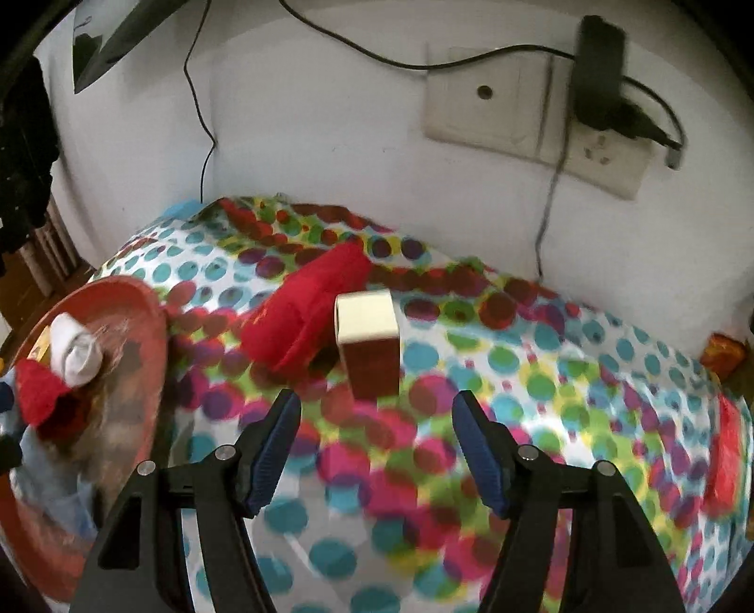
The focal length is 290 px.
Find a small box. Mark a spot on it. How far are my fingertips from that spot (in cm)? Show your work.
Where the fingertips would meet: at (378, 400), depth ≈ 12.9 cm
Small box: at (367, 333), depth ≈ 13.0 cm
Forward = object depth - fingertip depth = 13.0 - 12.9 = 0.1 cm
Right of the fingertips ≈ -0.5 cm
Down from the fingertips ≈ -3.1 cm
Total distance = sqrt(forward^2 + right^2 + down^2) = sqrt(0.1^2 + (-0.5)^2 + (-3.1)^2) = 3.1 cm
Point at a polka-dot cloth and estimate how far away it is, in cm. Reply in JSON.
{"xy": [375, 520], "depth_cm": 12.4}
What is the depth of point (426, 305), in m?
0.227
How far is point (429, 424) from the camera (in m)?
0.162
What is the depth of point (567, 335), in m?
0.201
